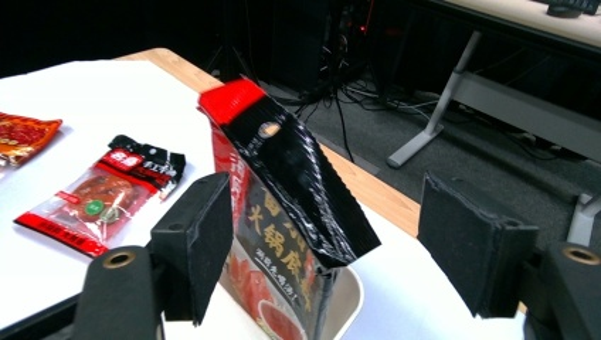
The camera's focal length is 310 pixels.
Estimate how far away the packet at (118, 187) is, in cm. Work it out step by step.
True size ≈ 15.0 cm
Opposite edges: (56, 239), (164, 150)
Size in pixels = √((164 - 56)² + (239 - 150)²) = 140 px
Depth = focal length · true size / size in pixels = 310 · 15.0 / 140 = 33.2 cm
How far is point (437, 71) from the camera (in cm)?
187.9
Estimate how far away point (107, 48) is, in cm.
124.5
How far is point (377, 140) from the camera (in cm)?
161.4
